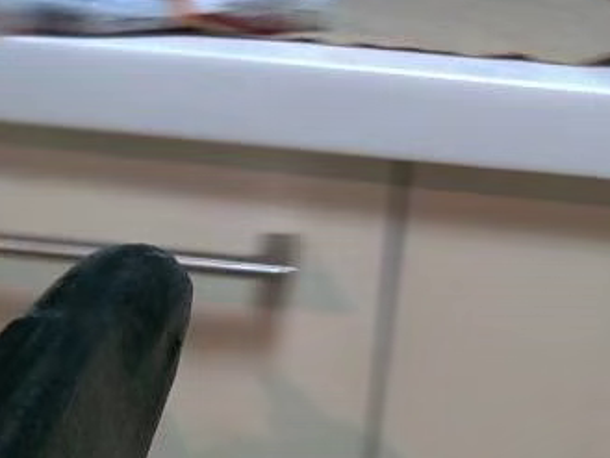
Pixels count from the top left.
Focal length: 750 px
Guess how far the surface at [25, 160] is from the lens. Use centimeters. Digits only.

32.6

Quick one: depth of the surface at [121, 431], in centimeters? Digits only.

7.9

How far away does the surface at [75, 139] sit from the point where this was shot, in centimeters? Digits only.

31.9

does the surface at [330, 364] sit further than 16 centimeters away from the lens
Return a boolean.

True

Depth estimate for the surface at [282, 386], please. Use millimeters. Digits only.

368

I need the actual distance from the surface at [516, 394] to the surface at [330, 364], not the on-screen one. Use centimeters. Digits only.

9.0

